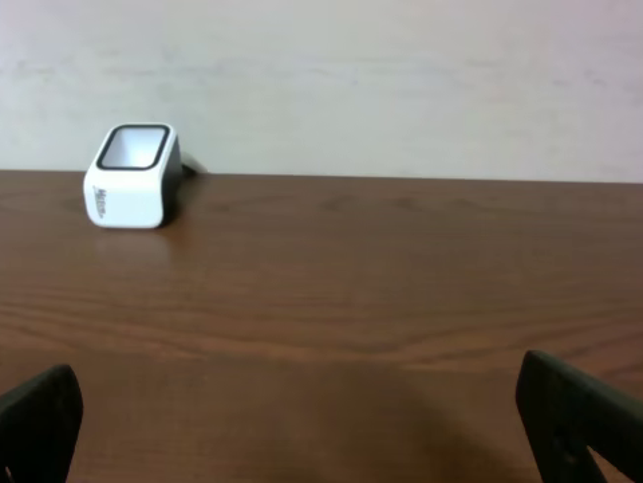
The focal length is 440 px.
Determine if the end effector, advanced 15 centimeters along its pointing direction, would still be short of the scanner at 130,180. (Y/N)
Y
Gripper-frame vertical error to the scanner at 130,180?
6.2 centimeters down
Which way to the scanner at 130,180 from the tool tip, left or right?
left
